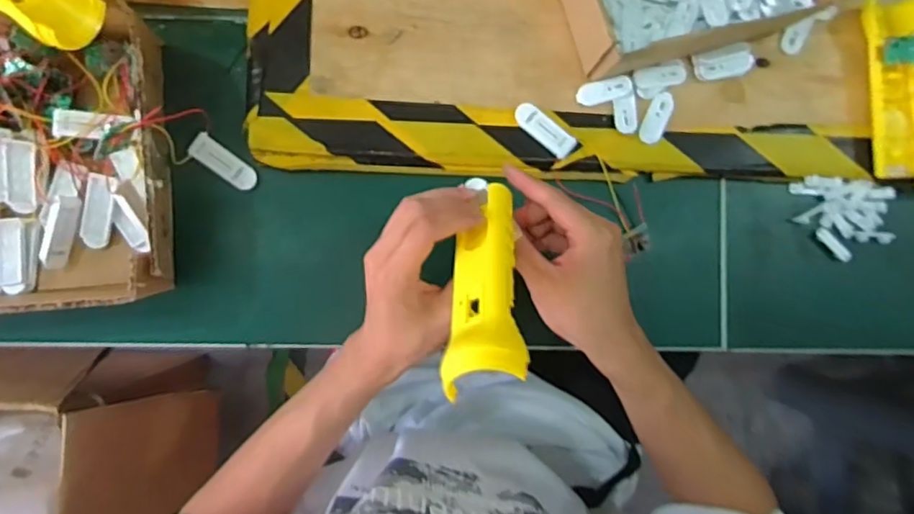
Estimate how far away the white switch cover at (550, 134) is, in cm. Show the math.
Edges: (516, 107), (571, 152)
True size ≈ 6.2 cm
Size in the image = √((571 − 516)² + (152 − 107)²) = 71 px
Focal length ≈ 570 px
Depth = focal length × true size ÷ size in the image = 570 × 6.2 ÷ 71 = 49.8 cm
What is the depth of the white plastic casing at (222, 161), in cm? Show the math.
Edges: (193, 140), (256, 184)
True size ≈ 6.5 cm
Size in the image = √((256 − 193)² + (184 − 140)²) = 77 px
Depth = focal length × true size ÷ size in the image = 570 × 6.5 ÷ 77 = 48.1 cm
